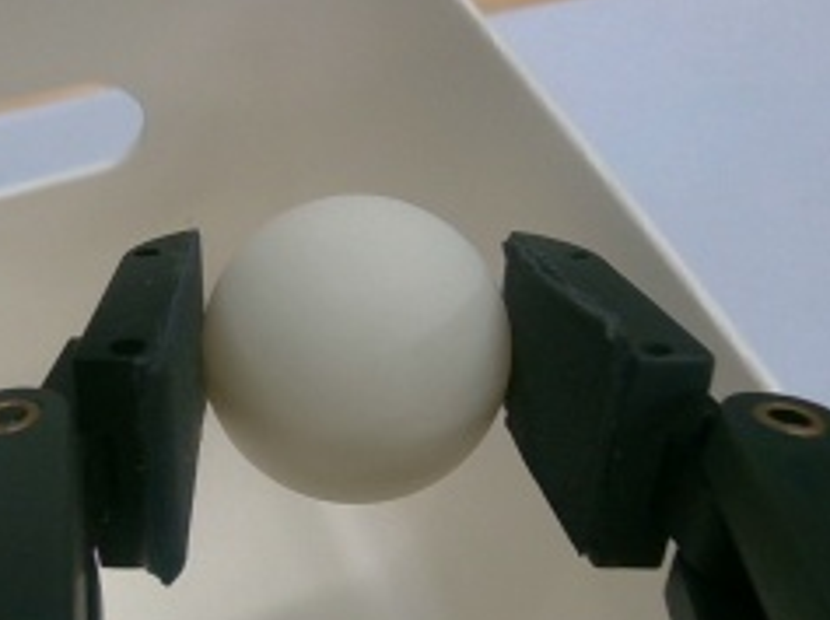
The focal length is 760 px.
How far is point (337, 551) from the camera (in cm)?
22.0
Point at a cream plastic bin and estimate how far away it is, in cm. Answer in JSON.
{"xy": [544, 134], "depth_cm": 11.4}
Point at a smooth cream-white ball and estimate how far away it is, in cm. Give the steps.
Pixel: (358, 348)
Endpoints: (208, 350), (509, 350)
Span in the image = 509 - 208 = 301 px
Physical span ≈ 4.2 cm
Distance = focal length · physical span / span in the image = 760 · 4.2 / 301 = 10.6 cm
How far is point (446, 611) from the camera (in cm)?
20.7
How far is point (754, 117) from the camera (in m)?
0.332
